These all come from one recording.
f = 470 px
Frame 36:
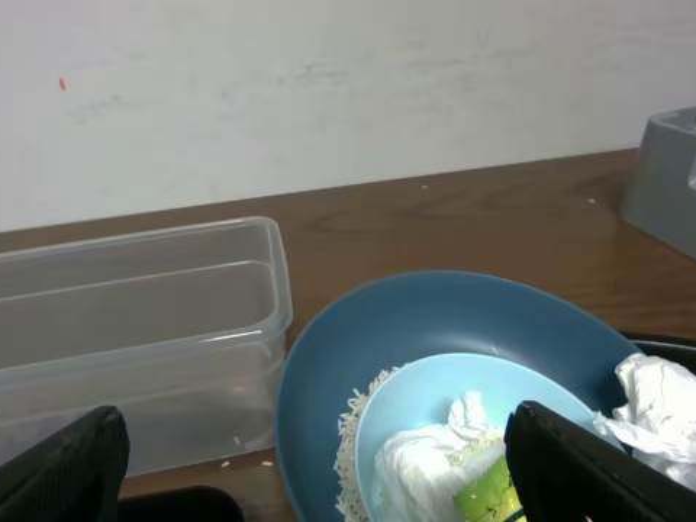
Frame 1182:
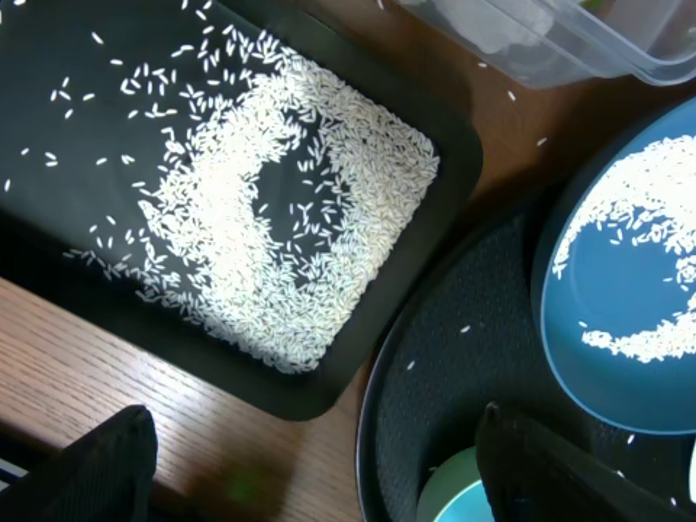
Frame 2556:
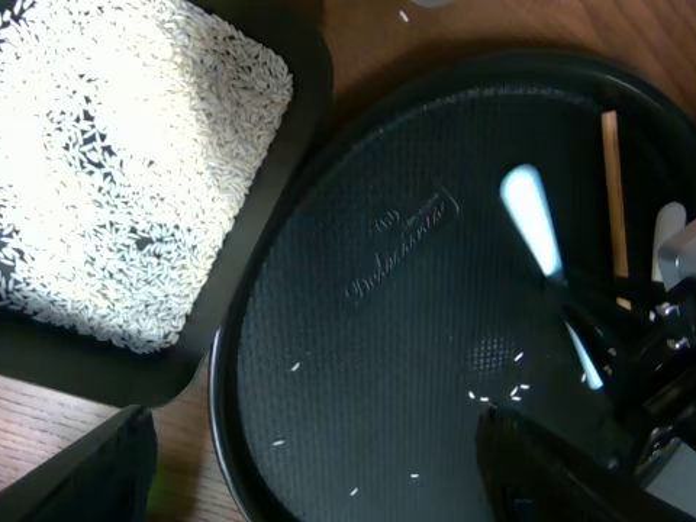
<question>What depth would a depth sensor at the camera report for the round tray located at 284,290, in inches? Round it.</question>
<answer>10 inches</answer>
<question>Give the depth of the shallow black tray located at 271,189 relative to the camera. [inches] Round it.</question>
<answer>9 inches</answer>
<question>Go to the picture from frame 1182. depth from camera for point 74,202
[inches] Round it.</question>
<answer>10 inches</answer>
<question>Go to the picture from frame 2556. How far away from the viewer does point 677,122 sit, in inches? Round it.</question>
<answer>12 inches</answer>
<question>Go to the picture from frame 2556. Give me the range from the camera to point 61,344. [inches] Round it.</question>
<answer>9 inches</answer>
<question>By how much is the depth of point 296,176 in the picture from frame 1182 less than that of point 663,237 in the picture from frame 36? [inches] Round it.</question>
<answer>7 inches</answer>
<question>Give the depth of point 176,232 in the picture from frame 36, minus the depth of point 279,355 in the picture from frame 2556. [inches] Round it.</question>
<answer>2 inches</answer>
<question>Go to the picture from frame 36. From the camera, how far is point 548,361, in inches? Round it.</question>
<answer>11 inches</answer>
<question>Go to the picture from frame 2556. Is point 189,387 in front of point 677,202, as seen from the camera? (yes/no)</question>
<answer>yes</answer>
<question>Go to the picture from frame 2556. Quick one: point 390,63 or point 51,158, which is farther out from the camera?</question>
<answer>point 390,63</answer>
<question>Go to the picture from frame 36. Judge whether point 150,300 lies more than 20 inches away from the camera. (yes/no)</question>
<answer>no</answer>
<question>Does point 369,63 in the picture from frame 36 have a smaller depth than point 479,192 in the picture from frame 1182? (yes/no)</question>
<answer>no</answer>
